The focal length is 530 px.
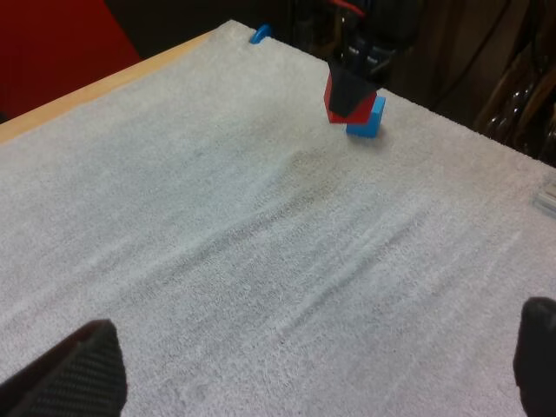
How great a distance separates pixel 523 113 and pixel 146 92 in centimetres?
84.4

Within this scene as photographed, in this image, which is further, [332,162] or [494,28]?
[494,28]

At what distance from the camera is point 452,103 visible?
1512 mm

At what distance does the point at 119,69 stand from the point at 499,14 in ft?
2.914

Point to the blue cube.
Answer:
[373,122]

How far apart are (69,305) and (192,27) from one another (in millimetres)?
838

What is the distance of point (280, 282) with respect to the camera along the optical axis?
1.613 feet

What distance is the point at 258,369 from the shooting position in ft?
1.403

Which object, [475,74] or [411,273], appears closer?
[411,273]

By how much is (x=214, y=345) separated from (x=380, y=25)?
28.9cm

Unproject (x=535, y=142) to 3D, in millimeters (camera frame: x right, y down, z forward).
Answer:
(547, -169, 1183)

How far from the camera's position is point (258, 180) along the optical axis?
596mm

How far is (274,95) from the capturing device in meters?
0.720

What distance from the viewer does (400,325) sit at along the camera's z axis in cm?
46.3

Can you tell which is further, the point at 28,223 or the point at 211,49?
the point at 211,49

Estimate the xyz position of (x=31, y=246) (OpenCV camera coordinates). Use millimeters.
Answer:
(-245, 27, 509)

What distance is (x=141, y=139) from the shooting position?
635mm

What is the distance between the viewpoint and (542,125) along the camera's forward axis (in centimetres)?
115.9
